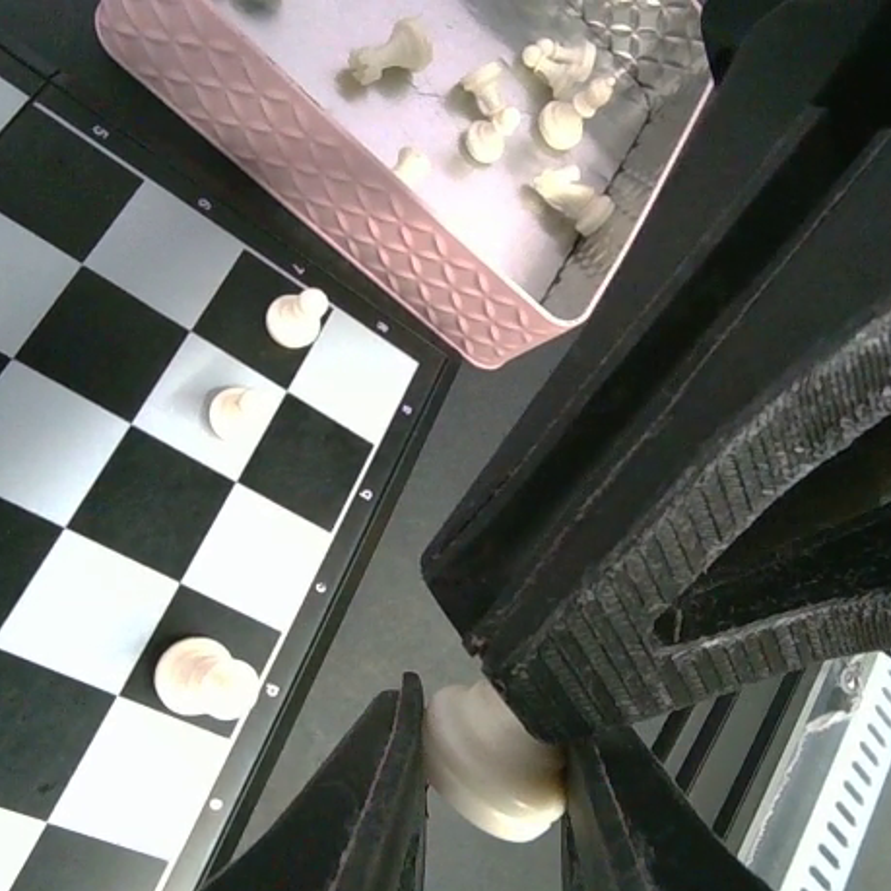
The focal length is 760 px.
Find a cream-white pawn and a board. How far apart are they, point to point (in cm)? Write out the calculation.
Cream-white pawn: at (198, 678), depth ≈ 18.8 cm
Board: at (68, 525), depth ≈ 19.1 cm
Offset in the image plane ≈ 5.1 cm
Depth offset = 19.1 − 18.8 = 0.3 cm
Total distance = √(offset in the image plane² + depth offset²) = √(5.1² + 0.3²) = 5.1 cm
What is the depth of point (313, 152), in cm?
22.3
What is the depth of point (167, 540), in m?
0.203
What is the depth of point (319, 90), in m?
0.261
